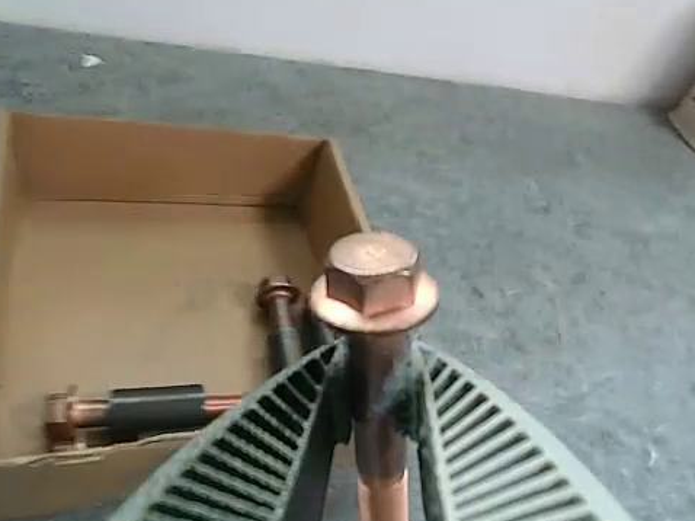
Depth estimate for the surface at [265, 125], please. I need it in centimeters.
43.2 centimeters
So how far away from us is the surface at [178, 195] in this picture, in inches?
13.3 inches
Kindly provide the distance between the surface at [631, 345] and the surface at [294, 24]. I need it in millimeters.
309 millimeters
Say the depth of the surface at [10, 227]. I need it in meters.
0.297 meters
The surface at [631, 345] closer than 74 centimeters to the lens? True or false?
true
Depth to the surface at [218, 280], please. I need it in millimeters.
328 millimeters
